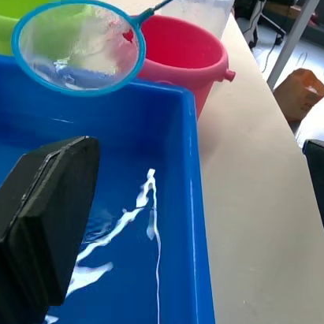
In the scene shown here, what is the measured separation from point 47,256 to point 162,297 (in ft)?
0.426

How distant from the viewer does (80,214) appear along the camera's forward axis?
0.083 metres

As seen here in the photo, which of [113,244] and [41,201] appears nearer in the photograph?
[41,201]

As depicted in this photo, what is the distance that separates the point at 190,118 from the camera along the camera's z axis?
207 mm

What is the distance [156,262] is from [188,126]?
8.8 centimetres

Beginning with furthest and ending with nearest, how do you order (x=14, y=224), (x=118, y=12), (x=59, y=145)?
(x=118, y=12) > (x=59, y=145) > (x=14, y=224)

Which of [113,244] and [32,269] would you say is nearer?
[32,269]

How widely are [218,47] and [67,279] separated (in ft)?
0.858

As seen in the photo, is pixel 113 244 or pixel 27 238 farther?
pixel 113 244

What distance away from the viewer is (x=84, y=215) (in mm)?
87

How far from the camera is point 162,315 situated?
0.560ft

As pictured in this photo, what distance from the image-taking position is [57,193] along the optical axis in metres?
0.067

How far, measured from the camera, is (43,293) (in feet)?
0.223

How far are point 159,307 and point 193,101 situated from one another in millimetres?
138

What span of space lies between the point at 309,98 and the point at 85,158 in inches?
57.69

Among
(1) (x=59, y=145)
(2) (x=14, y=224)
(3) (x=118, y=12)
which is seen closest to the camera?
(2) (x=14, y=224)

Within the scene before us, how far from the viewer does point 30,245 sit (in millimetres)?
61

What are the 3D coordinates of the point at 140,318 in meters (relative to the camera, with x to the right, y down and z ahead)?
(-0.011, 0.084, 0.168)

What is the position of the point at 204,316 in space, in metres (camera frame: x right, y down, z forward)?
(0.016, 0.057, 0.115)

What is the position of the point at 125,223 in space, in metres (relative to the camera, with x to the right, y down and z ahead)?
(-0.024, 0.041, 0.208)

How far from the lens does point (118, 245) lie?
19.6 cm

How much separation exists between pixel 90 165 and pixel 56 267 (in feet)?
0.104

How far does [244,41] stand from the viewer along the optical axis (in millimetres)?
516
